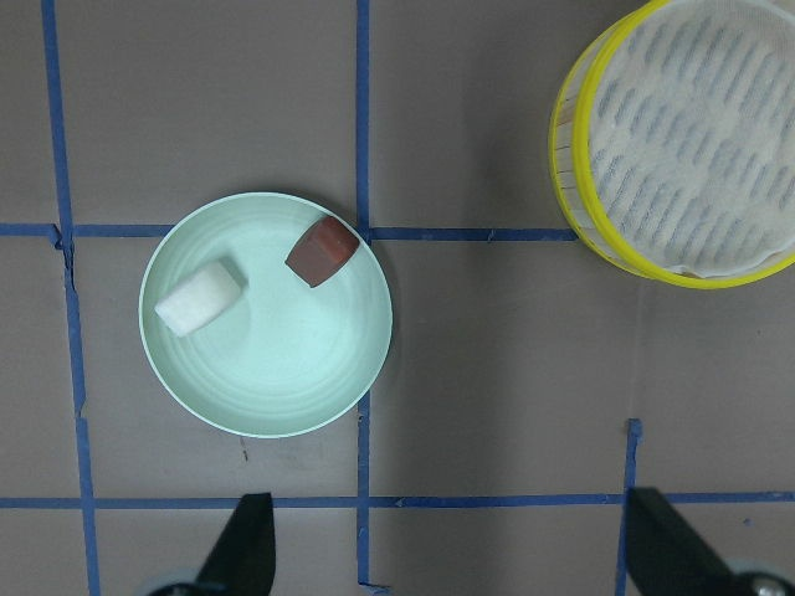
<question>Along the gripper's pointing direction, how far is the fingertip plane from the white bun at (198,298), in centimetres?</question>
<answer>About 28 cm</answer>
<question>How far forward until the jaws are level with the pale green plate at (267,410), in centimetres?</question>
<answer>About 32 cm</answer>
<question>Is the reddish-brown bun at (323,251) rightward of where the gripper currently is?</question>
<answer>No</answer>
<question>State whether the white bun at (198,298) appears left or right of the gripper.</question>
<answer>Left</answer>
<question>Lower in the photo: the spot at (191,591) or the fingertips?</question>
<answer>The spot at (191,591)</answer>
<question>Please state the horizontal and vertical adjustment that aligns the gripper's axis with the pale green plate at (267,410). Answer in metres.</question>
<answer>Left by 0.13 m and down by 0.07 m</answer>
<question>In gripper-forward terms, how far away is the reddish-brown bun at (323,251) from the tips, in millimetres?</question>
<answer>About 266 mm</answer>
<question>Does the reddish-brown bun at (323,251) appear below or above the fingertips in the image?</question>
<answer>Above</answer>
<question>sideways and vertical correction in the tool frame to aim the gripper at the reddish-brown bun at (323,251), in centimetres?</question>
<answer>Left by 7 cm and up by 6 cm</answer>
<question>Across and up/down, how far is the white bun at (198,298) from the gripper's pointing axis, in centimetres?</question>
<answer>Left by 17 cm and up by 3 cm</answer>
